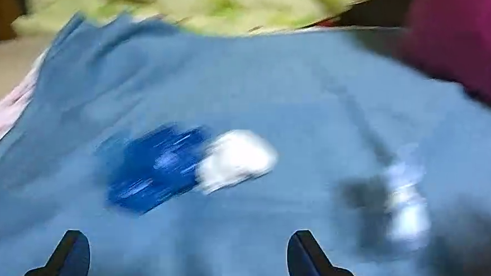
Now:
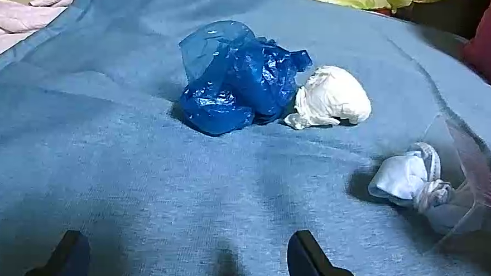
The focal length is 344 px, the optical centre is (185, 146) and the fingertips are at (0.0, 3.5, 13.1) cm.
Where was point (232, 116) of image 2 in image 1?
[152, 196]
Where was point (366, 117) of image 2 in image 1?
[271, 168]
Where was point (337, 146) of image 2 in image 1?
[245, 199]
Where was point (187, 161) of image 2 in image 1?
[123, 239]
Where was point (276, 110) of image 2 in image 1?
[188, 182]
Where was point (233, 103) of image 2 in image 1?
[151, 186]
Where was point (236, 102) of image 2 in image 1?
[154, 184]
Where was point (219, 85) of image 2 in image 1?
[137, 174]
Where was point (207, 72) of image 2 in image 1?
[124, 167]
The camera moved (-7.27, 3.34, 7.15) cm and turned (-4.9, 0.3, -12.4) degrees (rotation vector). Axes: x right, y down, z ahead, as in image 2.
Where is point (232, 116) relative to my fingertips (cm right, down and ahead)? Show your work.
Match in image 1: (152, 196)
Lens distortion: small
Corrected for the turn = (152, 196) rotated by (4.9, -0.3, 12.4) degrees = (144, 158)
Parallax in x = 144 - 232 = -88 px
Pixels from centre = 144 - 185 = -41 px
Depth = (focal length * move right - pixels from centre * move ahead) / parallax = (344 * (-7.27) - (-41) * 7.15) / (-88) = (-2500.88 - (-293.15)) / (-88) = -2207.73 / (-88) = 25.1 cm
Right of the camera = (x - centre x) * depth / focal length = (232 - 185) * 25.1 / 344 = 3.4 cm
Down from the camera = (y - centre y) * depth / focal length = (116 - 146) * 25.1 / 344 = -2.2 cm
Offset = (right, down, depth) - fingertips = (3.4, -2.2, 25.1) - (0.0, 3.5, 13.1) = (3.4, -5.7, 12.0) cm
Between the fingers? no
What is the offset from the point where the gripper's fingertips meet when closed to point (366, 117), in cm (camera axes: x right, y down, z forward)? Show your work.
Match in image 1: (271, 168)
Lens distortion: too large to triangulate
Estimated depth ~ 25.8 cm
Right of the camera ~ 15.1 cm
Down from the camera ~ -2.5 cm
Offset = (right, down, depth) - fingertips = (15.1, -2.5, 25.8) - (0.0, 3.5, 13.1) = (15.1, -6.0, 12.7) cm
Between the fingers? no
